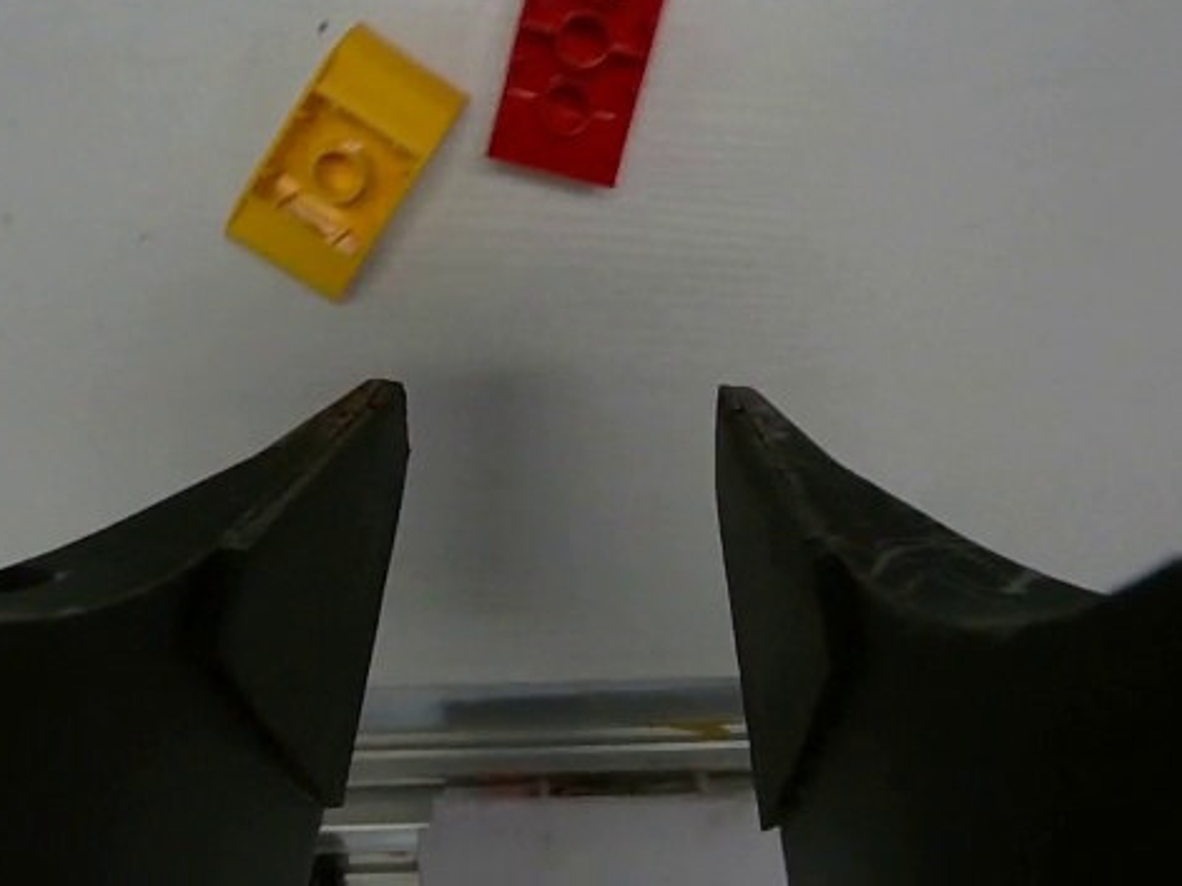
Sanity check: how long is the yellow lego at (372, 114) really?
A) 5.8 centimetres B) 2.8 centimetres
A)
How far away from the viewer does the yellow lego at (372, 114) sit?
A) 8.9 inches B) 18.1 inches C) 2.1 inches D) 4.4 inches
A)
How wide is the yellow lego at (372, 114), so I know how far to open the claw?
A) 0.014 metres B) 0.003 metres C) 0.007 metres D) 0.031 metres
D)
